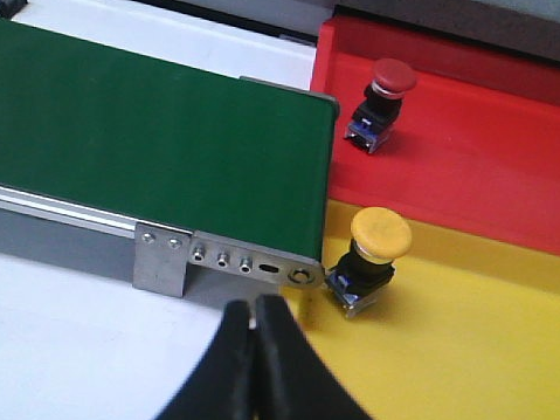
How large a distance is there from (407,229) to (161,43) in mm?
325

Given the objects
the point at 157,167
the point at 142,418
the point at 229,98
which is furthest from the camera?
the point at 229,98

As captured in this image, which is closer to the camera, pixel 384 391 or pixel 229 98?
pixel 384 391

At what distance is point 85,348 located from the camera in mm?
348

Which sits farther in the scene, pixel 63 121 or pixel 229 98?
pixel 229 98

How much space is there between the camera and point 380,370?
0.379 metres

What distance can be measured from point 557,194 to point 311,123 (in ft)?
0.817

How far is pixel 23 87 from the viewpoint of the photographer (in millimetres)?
377

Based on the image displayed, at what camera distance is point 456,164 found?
1.711ft

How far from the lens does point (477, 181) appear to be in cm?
51.1

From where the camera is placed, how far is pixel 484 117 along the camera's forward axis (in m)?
0.575

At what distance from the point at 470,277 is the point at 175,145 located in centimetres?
23.9

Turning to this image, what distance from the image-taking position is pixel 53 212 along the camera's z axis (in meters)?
0.333

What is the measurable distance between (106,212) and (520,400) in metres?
0.287

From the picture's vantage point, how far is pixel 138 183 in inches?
13.66

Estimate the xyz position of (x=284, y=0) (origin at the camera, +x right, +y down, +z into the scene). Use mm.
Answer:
(5, -210, 571)

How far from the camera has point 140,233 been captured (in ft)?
1.102

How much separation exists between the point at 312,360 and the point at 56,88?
0.350m

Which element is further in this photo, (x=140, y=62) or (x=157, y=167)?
(x=140, y=62)

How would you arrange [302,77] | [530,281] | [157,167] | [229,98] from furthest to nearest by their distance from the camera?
[302,77] > [530,281] > [229,98] > [157,167]

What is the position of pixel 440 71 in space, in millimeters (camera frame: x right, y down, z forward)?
(165, -143, 600)

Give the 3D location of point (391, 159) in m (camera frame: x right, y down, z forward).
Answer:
(0.097, -0.044, 0.509)

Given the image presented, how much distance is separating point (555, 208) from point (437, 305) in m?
0.167
